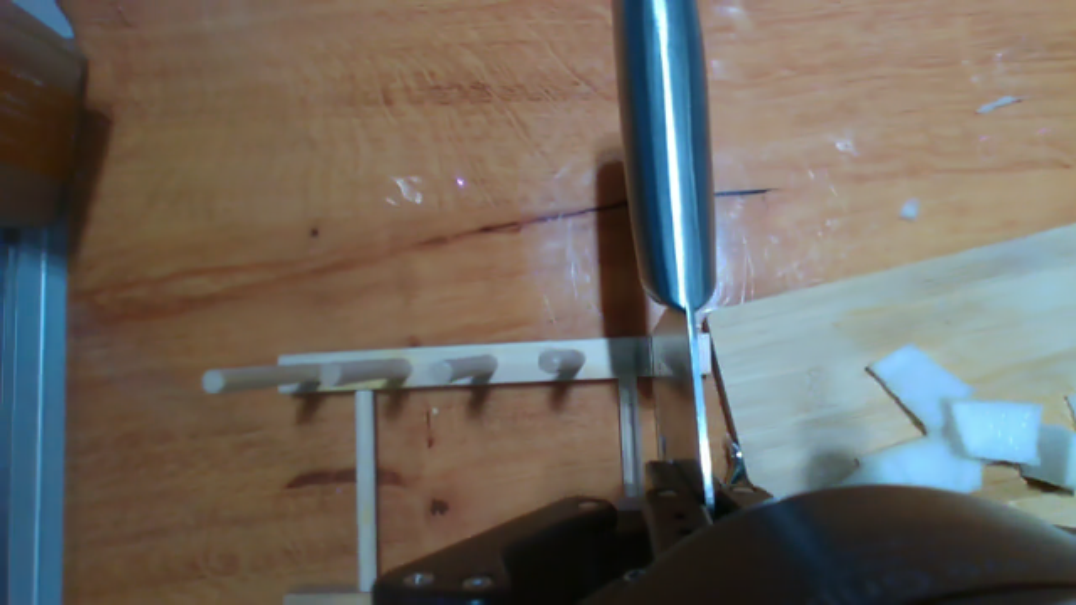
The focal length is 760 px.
Q1. Is it the wooden cutting board or the steel handle that's farther from the camera?
A1. The wooden cutting board

Q2. Is the white radish small enough across to fit a 0.5 inches opening? Write 1 for yes and 0 for no.
A2. 0

Q3. How long do you think the white radish is?
A3. 1.4 inches

